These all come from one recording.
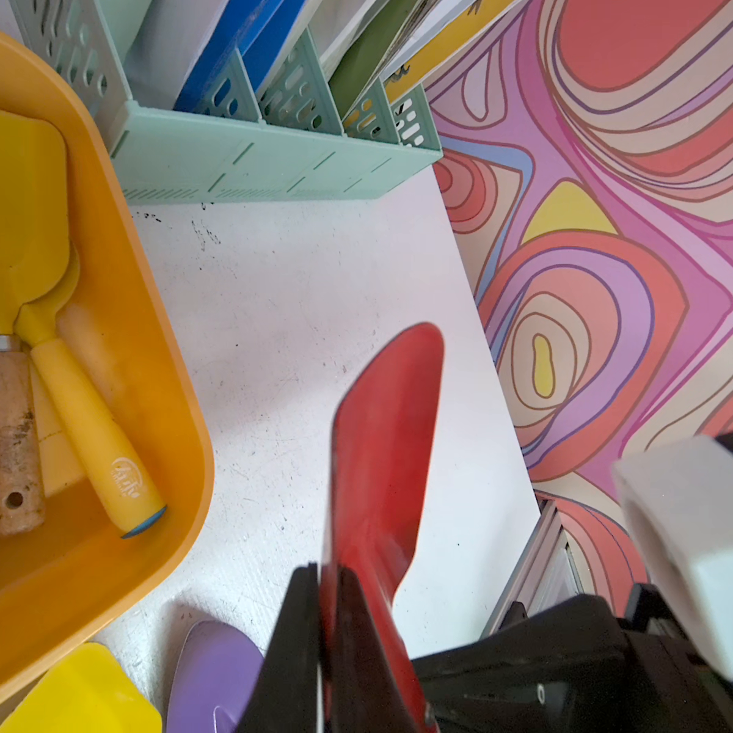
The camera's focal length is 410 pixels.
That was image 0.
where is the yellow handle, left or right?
left
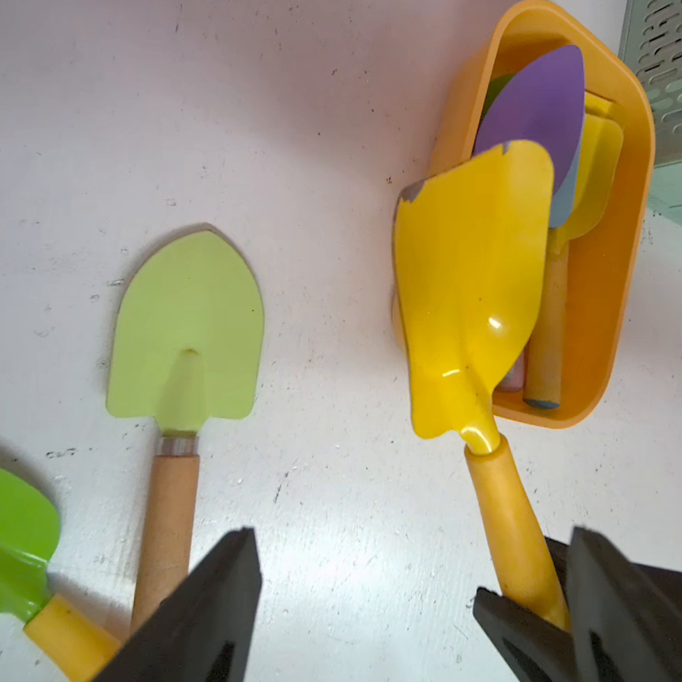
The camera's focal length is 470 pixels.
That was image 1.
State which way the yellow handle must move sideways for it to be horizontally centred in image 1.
left
